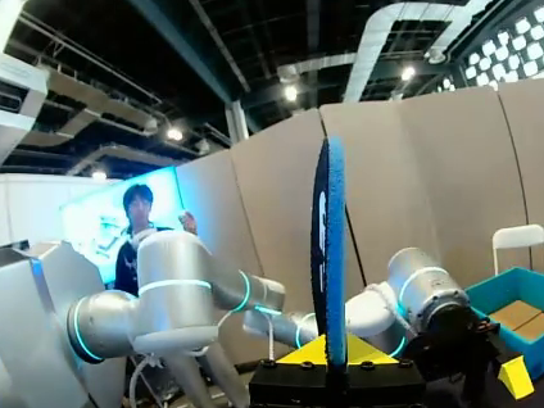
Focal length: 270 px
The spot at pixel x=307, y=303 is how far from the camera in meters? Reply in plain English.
Looking through the camera, the spot at pixel x=307, y=303 is about 1.92 metres away.

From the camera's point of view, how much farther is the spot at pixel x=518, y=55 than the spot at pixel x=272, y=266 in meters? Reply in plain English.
The difference in camera distance, the spot at pixel x=518, y=55 minus the spot at pixel x=272, y=266, is 0.48 metres.

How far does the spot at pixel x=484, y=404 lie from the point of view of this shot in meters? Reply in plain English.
Looking through the camera, the spot at pixel x=484, y=404 is about 0.17 metres away.

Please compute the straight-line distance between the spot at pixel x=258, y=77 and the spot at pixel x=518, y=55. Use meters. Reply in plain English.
As the crow flies, the spot at pixel x=258, y=77 to the spot at pixel x=518, y=55 is 5.09 metres.

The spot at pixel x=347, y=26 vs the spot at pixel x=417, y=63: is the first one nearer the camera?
yes

